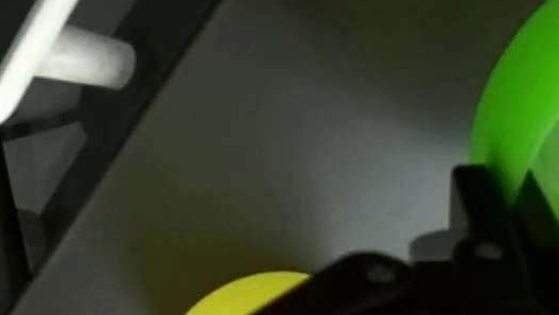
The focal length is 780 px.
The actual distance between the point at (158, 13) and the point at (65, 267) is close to 3 in.
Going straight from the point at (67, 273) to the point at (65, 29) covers 3 in.
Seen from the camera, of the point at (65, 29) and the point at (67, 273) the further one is the point at (67, 273).
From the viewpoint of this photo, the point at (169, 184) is 8 in away.
